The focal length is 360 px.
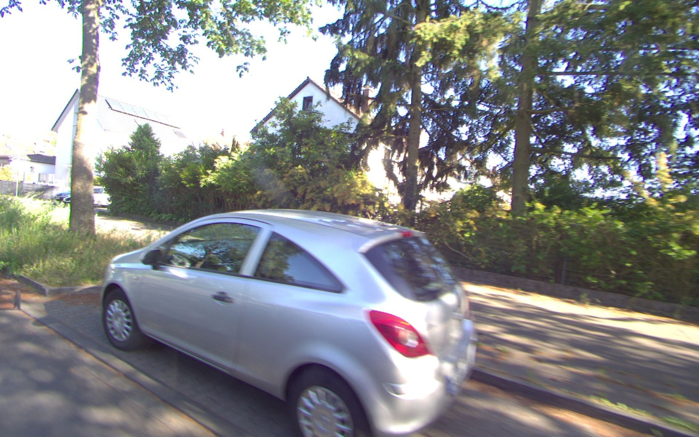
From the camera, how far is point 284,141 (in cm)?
1217

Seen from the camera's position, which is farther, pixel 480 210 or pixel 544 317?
pixel 480 210

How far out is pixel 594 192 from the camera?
940cm

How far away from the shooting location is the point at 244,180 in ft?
38.4

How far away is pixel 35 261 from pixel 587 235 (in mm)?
9790

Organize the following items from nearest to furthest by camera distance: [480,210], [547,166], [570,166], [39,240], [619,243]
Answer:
[39,240]
[619,243]
[480,210]
[570,166]
[547,166]

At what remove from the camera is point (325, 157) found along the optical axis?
1097 cm

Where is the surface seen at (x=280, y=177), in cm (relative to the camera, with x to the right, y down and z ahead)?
(-223, -155, 1132)

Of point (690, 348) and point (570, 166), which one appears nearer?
point (690, 348)

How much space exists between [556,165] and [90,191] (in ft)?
46.0

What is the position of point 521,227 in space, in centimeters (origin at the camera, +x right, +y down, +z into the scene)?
(438, -3, 922)

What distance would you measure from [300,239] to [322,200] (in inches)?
312

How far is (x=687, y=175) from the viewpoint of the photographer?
9.09 meters

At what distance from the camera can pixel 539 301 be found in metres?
6.88

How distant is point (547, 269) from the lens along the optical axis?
767 cm

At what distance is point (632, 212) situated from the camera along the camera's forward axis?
30.6ft

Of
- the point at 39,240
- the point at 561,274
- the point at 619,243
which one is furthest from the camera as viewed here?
the point at 561,274

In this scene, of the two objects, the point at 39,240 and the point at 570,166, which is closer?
the point at 39,240

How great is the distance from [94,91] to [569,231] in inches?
380

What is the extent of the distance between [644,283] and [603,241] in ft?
6.67

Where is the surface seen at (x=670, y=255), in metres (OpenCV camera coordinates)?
(5.75, 0.47, 6.46)

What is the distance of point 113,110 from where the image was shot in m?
35.0

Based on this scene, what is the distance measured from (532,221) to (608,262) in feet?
7.06
